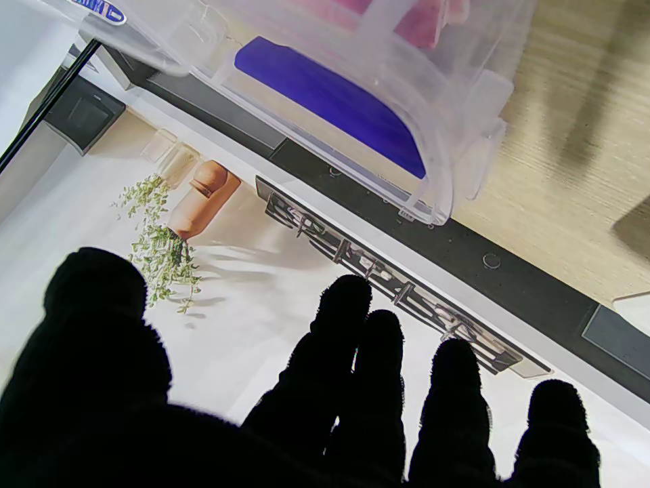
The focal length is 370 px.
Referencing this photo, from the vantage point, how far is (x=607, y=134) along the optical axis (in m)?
0.151

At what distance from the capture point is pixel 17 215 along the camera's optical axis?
35.81 inches

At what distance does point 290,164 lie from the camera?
2.261 feet

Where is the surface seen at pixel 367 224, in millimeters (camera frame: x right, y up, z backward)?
(68, 30, -578)

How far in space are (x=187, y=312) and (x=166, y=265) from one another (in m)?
0.115

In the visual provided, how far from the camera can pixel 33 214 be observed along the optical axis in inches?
35.03

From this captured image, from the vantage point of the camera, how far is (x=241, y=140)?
753 mm

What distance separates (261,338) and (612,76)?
53.2 centimetres

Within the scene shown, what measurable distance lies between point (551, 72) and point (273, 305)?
0.507m

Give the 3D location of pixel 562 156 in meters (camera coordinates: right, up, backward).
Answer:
(0.121, 0.044, -0.186)

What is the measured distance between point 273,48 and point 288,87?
0.041 meters

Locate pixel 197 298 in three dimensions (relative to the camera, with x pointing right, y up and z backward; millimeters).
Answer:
(-221, -94, -643)

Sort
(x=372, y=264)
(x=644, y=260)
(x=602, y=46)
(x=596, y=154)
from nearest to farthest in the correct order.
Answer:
(x=602, y=46), (x=596, y=154), (x=644, y=260), (x=372, y=264)

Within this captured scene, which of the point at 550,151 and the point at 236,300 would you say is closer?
the point at 550,151

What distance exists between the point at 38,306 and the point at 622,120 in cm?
95.0

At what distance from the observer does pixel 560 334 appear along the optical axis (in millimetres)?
444

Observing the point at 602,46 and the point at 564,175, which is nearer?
the point at 602,46

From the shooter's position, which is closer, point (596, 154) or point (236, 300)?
point (596, 154)

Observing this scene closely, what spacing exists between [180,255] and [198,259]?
0.148 ft

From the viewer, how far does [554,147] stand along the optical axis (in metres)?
0.182

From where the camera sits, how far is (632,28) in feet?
0.343

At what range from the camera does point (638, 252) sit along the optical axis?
222 millimetres

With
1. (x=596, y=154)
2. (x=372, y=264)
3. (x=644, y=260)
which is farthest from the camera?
(x=372, y=264)
